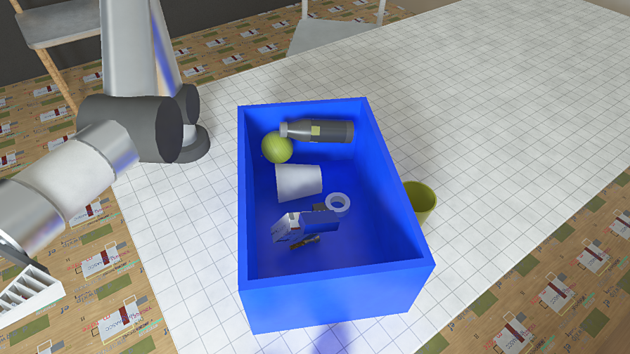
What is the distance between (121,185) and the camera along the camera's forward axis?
756 mm

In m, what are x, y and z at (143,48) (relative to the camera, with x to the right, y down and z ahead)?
(-0.229, -0.171, 0.460)

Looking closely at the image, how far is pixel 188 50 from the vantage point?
2.435m

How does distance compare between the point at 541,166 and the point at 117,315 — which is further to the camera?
the point at 117,315

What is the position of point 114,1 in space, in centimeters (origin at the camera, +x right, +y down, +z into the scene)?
(-27.0, -23.6, 46.6)

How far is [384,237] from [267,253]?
0.724 ft

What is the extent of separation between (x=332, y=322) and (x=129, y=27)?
526 millimetres

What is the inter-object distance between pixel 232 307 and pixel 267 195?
0.243 meters

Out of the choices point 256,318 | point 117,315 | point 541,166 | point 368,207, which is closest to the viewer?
point 256,318

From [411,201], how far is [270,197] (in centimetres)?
29.2

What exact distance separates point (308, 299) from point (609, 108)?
1054 millimetres

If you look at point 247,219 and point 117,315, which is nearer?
point 247,219

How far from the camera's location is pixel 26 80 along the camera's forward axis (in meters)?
2.151

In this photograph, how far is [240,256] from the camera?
1.515 feet

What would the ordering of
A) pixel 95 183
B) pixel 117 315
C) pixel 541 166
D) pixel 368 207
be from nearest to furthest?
pixel 95 183 < pixel 368 207 < pixel 541 166 < pixel 117 315

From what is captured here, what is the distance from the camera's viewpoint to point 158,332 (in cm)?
118.4

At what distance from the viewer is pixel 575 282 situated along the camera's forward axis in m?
1.343

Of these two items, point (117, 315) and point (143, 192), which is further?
point (117, 315)

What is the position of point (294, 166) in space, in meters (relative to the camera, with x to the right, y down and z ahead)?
(-0.040, -0.021, 0.697)

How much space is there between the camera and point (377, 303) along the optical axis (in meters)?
0.533

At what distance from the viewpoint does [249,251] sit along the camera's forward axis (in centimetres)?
50.0

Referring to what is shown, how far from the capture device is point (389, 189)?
0.579m

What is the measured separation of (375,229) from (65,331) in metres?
1.167
